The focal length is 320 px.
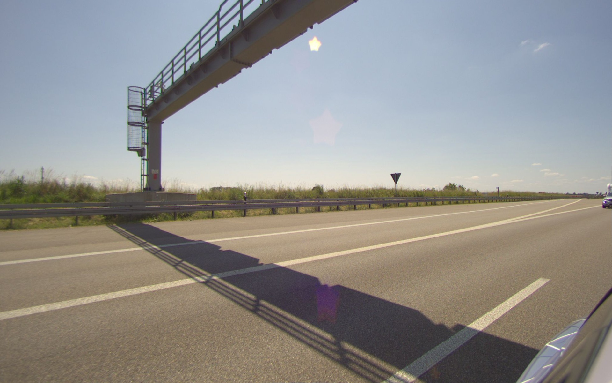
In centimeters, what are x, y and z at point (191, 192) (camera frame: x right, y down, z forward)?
(-717, 28, 2045)

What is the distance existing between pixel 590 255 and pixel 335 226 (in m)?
7.77

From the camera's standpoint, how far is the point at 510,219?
16307 mm

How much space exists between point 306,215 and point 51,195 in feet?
41.3

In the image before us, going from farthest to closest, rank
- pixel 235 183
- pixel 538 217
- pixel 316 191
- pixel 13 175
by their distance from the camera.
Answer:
pixel 316 191 → pixel 235 183 → pixel 538 217 → pixel 13 175

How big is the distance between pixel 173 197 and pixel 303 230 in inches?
369

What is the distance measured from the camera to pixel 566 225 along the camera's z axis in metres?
13.4

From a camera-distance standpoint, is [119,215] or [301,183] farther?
[301,183]

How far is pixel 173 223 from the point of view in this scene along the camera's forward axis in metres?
13.9

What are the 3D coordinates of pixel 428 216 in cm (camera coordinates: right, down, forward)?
(715, 155, 1783)

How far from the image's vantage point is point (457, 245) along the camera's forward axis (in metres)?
8.60

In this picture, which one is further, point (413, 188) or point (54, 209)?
point (413, 188)

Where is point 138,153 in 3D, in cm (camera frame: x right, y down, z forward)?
(-893, -181, 1729)

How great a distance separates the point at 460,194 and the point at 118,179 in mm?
43064

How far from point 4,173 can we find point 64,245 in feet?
30.1

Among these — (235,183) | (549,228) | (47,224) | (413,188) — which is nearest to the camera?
(549,228)

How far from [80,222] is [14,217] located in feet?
6.72

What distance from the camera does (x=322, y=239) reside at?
31.4 feet

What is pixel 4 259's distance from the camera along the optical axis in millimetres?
6623

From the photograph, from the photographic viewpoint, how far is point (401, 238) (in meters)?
9.71

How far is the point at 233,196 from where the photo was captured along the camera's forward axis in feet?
69.7

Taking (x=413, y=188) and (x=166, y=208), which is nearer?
(x=166, y=208)

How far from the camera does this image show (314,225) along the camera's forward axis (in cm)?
1341
